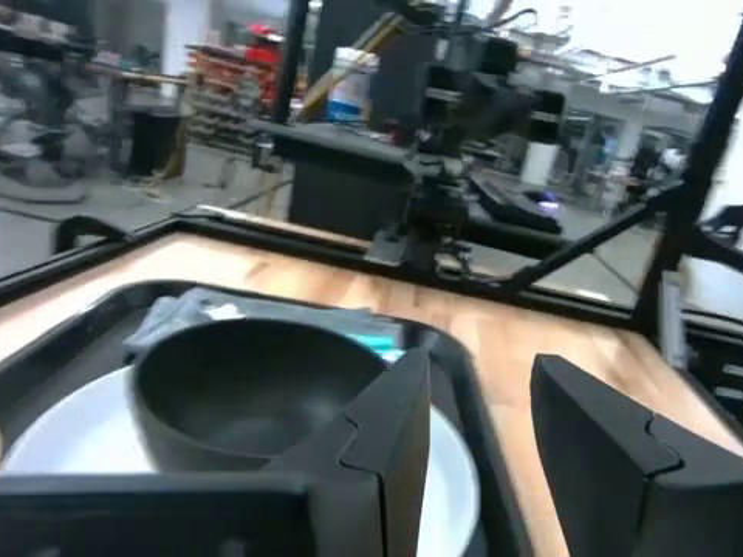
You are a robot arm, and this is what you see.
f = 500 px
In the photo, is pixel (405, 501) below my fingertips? Yes
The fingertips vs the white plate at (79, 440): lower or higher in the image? Higher
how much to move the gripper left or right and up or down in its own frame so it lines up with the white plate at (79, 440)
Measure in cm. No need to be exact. Left by 19 centimetres, down by 11 centimetres
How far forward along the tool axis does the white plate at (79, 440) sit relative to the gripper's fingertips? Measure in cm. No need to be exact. About 11 centimetres
